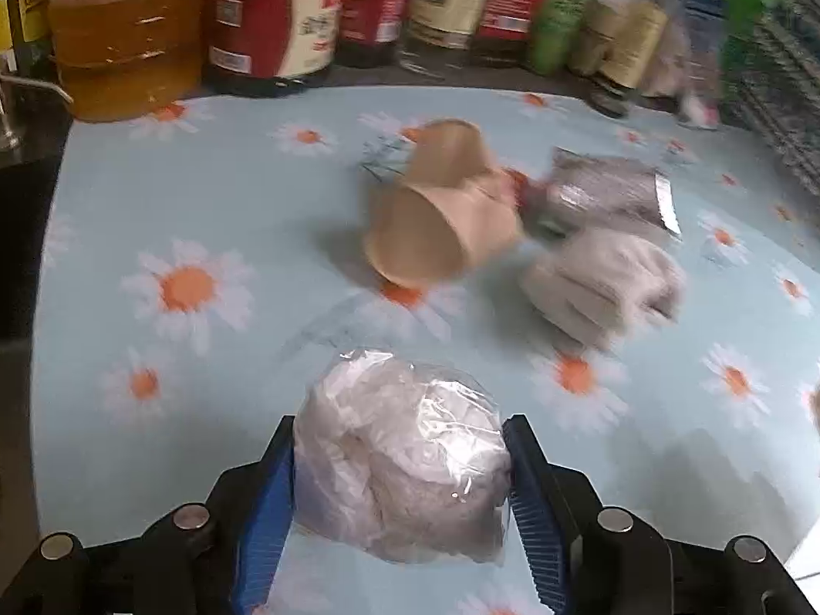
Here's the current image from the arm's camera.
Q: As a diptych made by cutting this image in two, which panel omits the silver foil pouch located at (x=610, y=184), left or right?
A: left
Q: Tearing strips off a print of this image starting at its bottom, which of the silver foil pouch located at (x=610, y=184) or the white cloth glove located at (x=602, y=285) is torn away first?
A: the white cloth glove
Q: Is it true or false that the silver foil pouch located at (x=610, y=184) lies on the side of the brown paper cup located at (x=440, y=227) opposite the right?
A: false
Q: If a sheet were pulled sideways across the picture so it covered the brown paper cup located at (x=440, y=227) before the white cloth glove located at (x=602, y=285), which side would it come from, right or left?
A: left
